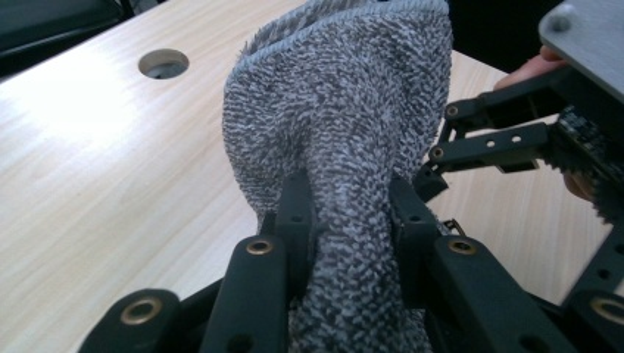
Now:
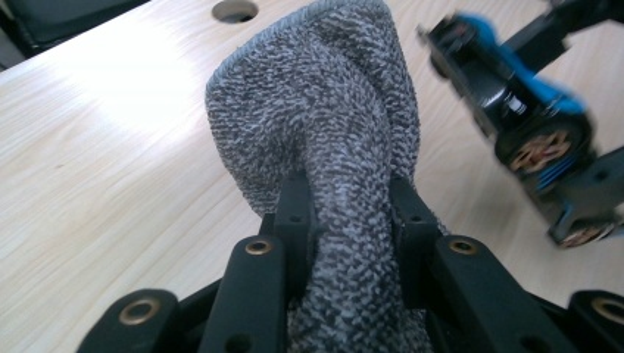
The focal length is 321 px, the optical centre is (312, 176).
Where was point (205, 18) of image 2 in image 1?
[131, 73]
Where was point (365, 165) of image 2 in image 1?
moved
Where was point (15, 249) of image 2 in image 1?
out of view
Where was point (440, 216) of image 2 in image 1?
hidden
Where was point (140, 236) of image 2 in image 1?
[56, 339]
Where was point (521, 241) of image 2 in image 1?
hidden
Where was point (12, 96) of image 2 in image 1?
out of view
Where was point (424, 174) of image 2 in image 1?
hidden
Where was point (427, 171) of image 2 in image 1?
hidden
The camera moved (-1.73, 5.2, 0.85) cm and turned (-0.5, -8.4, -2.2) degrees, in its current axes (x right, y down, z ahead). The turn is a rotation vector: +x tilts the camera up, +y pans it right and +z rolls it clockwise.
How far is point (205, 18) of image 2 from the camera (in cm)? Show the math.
Match in image 1: (131, 73)
Lens distortion: small
Corrected for the turn = (131, 73) rotated by (0.5, 8.4, 2.2) degrees = (192, 71)
Shift in y = 71 − 18 = 53 px
Pixels from centre = 71 − 176 = -105 px
Depth = (focal length × move down − pixels from centre × move ahead) / shift = (321 × 5.2 − (-105) × 0.85) / 53 = (1669.2 − (-89.25)) / 53 = 1758.45 / 53 = 33.2 cm
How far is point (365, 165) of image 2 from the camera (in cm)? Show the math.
Match in image 1: it moved, so can't triangulate
Depth ≈ 8.2 cm
